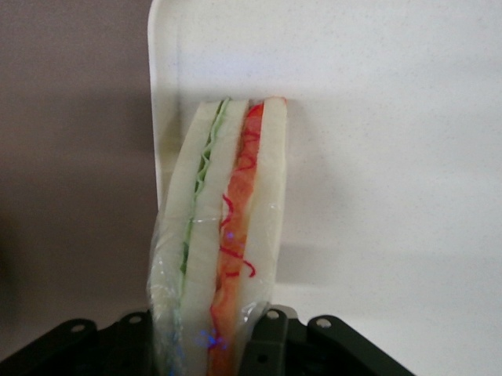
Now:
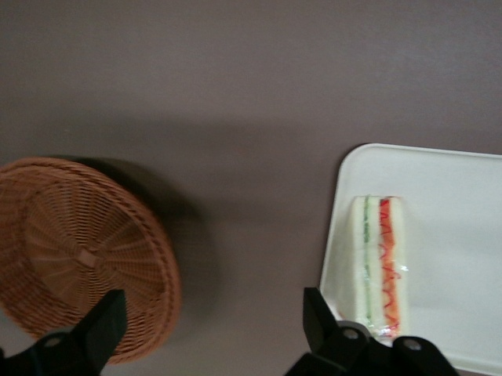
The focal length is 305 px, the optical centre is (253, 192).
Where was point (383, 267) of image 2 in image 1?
[222, 247]
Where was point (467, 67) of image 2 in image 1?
out of view
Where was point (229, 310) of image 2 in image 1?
[36, 324]
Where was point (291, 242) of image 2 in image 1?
[103, 203]
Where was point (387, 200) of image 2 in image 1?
[261, 105]
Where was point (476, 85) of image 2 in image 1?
out of view
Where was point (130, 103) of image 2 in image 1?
out of view
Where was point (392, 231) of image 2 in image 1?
[258, 167]
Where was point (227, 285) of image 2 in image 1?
[20, 283]
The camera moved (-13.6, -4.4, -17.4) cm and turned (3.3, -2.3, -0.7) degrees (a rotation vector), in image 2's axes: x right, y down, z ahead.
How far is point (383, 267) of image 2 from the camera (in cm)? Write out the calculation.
Same point in image 1: (222, 247)
Lens distortion: small
Without the rotation = (222, 247) rotated by (-3.3, 2.3, 0.7) degrees = (233, 265)
Parallax in x = 233 - 383 = -150 px
Pixels from centre = 233 - 253 = -20 px
Depth = (focal length * move right - pixels from centre * move ahead) / parallax = (305 * (-13.6) - (-20) * (-17.4)) / (-150) = (-4148 - 348) / (-150) = -4496 / (-150) = 30.0 cm
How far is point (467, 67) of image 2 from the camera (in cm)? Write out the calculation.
Same point in image 1: out of view, so can't triangulate
Estimated depth: about 28.4 cm
